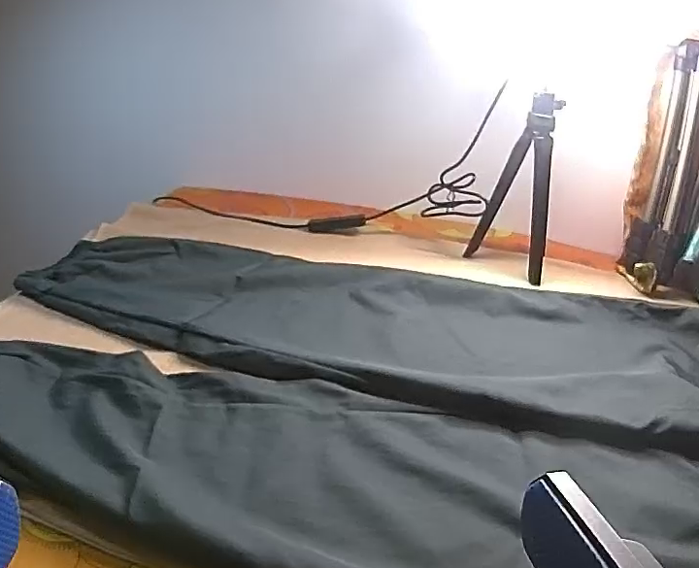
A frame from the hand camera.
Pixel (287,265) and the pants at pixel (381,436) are 26.9 centimeters apart.
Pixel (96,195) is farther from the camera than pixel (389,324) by 36.3 centimeters.
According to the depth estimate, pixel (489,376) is 47.7 centimeters from the camera.
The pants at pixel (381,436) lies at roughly 40.6 centimeters from the camera.
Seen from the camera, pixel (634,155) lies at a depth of 70.1 centimeters.
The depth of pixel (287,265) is 62.8 centimeters.
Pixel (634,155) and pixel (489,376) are 41.8 centimeters apart.
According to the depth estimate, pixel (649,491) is 36.4 centimeters from the camera.
